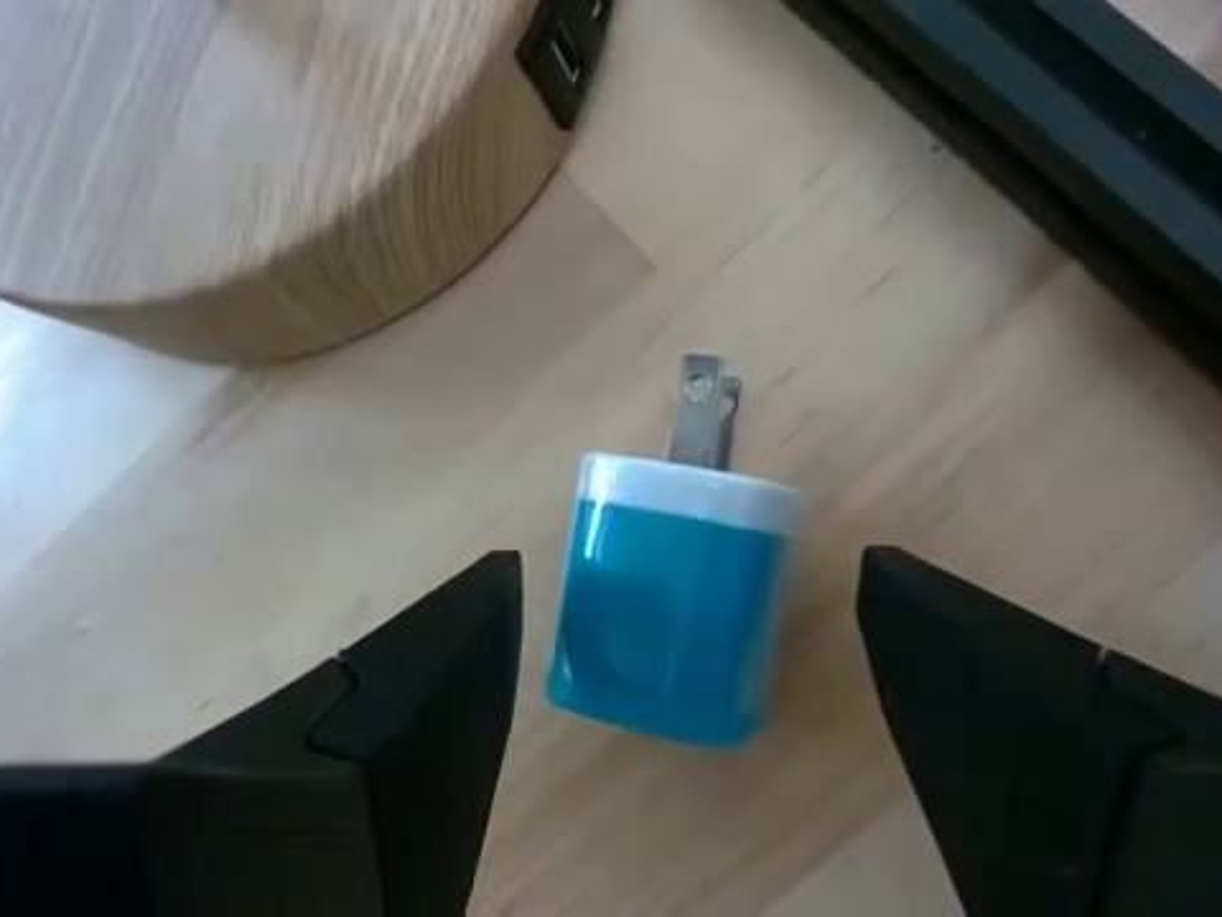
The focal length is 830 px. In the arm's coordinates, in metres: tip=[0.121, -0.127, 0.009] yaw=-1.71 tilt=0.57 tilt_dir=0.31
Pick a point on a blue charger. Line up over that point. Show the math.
Blue charger: at (670, 597)
Where the gripper would land: (712, 595)
Offset right in the image ≈ -0.005 m
Offset up in the image ≈ 0.000 m
Image right, in the arm's axes = (cos(yaw), sin(yaw)) = (cos(-1.71), sin(-1.71)) = (-0.139, -0.990)
Image up, in the arm's axes = (-sin(yaw), cos(yaw)) = (0.990, -0.139)
Move = offset right * image right + offset up * image up = -0.005 * (-0.139, -0.990) + 0.000 * (0.990, -0.139) = (0.001, 0.005) m
New position = tip + move = (0.121, -0.127) + (0.001, 0.005) = (0.122, -0.122) m
Length of the move = sqrt(0.001^2 + 0.005^2) = 0.005 m
Already lined up (within 0.02 m)? 0.005 < 0.02, so yes
